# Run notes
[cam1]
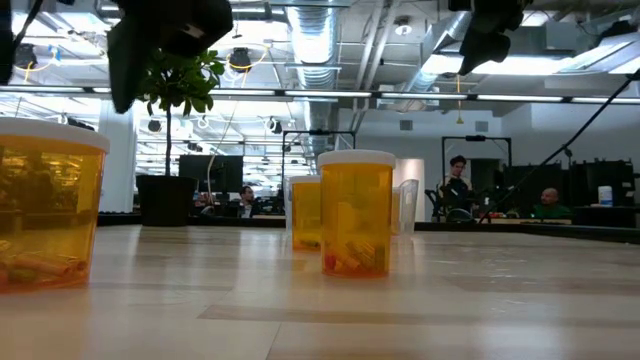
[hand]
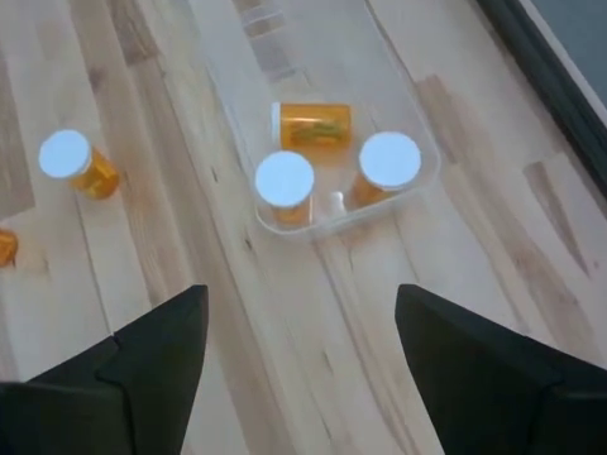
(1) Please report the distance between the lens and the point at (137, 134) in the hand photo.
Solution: I'd say 405 millimetres.
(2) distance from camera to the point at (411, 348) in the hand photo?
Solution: The camera is 99 millimetres from the point at (411, 348) in the hand photo.
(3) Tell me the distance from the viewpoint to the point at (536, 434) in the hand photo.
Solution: Roughly 62 millimetres.
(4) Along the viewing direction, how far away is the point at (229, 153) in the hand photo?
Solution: 396 millimetres, roughly.
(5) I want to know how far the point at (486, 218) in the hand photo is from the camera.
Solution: 373 millimetres or so.
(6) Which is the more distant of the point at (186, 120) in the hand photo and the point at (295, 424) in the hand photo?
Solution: The point at (186, 120) in the hand photo sits farther back.
